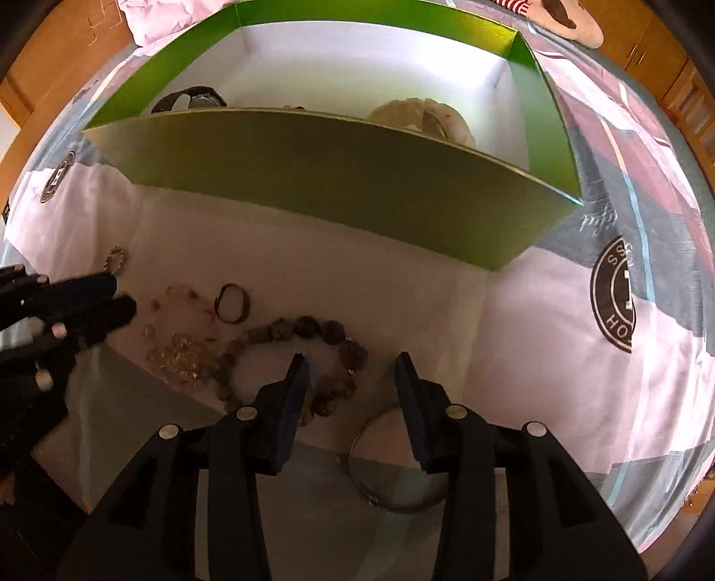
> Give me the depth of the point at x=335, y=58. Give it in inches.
About 7.5 in.
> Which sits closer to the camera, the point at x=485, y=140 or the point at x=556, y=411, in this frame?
The point at x=556, y=411.
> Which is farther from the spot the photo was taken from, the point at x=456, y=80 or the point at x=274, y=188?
The point at x=456, y=80.
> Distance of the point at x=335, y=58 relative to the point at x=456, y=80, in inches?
About 4.5 in.
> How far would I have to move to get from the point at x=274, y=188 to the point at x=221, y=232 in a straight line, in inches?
About 1.7 in.
